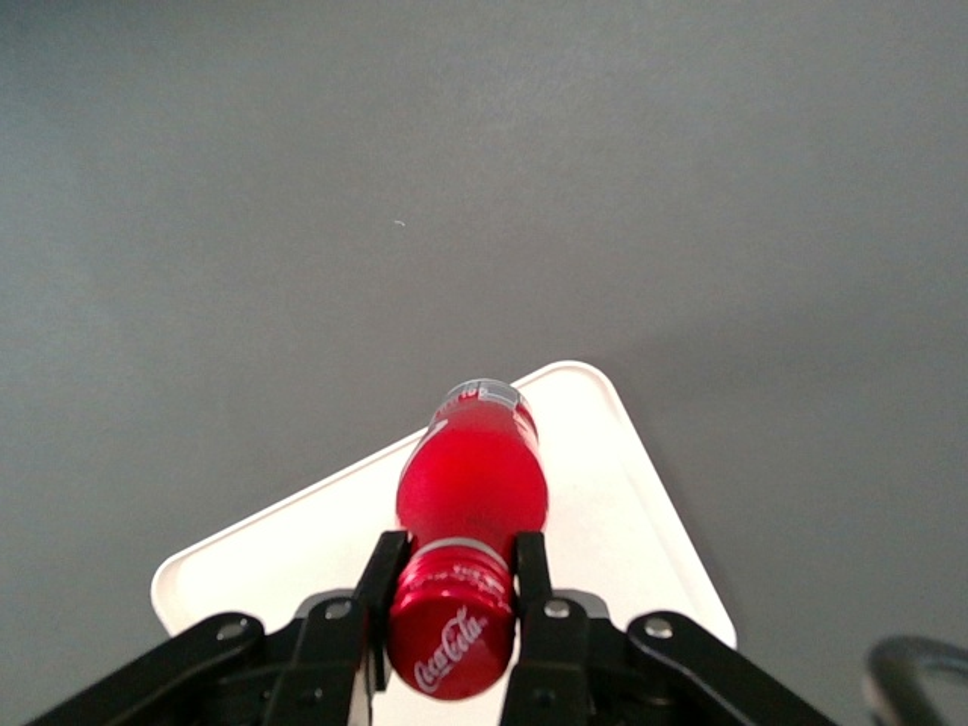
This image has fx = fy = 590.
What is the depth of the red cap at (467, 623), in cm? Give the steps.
True span ≈ 2.5 cm
Opposite edges: (390, 623), (513, 623)
Apparent span = 513 − 390 = 123 px
Depth = focal length × true span / apparent span = 590 × 2.5 / 123 = 12.0 cm
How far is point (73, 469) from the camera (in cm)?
42.9
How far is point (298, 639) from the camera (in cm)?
10.2
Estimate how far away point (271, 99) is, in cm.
39.4
